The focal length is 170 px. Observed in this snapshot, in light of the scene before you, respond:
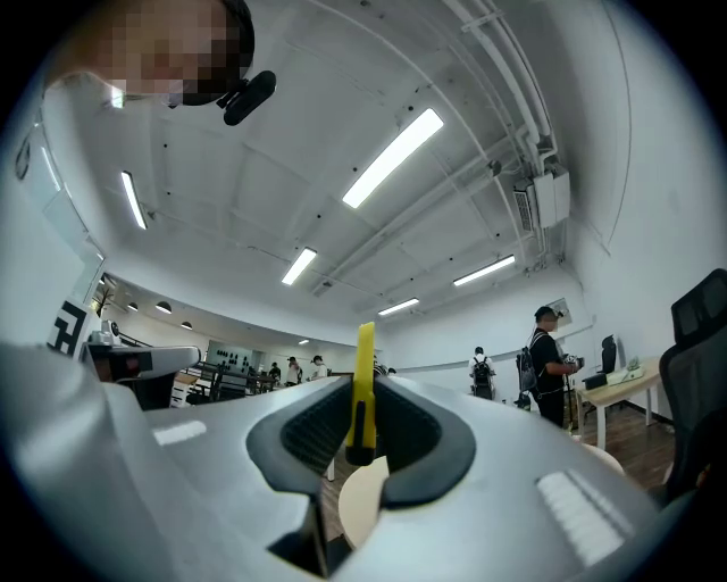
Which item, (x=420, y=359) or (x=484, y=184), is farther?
(x=420, y=359)

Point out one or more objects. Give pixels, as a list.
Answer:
- utility knife (364, 384)

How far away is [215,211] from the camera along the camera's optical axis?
2628 mm

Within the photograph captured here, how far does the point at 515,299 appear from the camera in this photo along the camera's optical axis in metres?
3.361

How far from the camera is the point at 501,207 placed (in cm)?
230.6

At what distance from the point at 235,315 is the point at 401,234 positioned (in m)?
3.927

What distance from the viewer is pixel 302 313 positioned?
4.539m

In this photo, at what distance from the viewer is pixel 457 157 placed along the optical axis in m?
1.832

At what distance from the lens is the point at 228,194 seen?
93.81 inches

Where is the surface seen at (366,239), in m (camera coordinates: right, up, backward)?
(0.048, 1.012, -3.351)

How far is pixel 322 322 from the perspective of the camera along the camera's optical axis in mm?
4875

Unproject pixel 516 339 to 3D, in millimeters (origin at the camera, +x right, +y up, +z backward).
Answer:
(3573, -1164, -3153)

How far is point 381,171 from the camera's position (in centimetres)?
143.5

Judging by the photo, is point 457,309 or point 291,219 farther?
point 457,309

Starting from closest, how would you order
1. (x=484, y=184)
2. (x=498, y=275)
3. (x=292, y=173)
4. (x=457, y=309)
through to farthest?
1. (x=484, y=184)
2. (x=292, y=173)
3. (x=498, y=275)
4. (x=457, y=309)

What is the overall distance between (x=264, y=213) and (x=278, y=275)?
198.2cm

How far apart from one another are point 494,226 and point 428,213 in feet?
4.721

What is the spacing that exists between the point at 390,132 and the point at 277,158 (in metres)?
1.587
